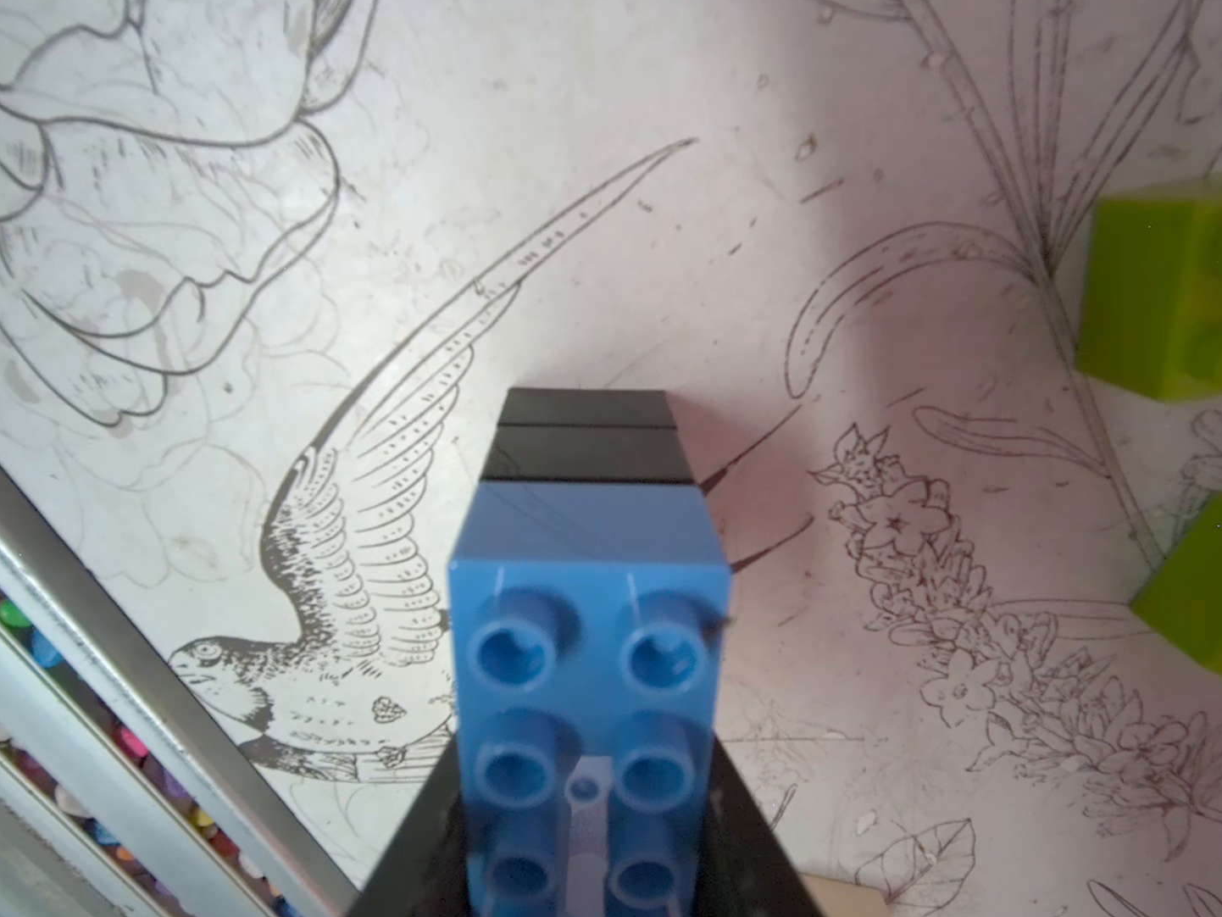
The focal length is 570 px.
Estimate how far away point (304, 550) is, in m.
0.130
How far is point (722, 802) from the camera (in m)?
0.074
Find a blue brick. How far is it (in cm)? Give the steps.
Location: (586, 573)
Edges: (459, 716), (712, 716)
Apparent span = 712 - 459 = 253 px
Actual span ≈ 3.1 cm
Depth = focal length · actual span / apparent span = 570 · 3.1 / 253 = 7.0 cm
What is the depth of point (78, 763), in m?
0.150
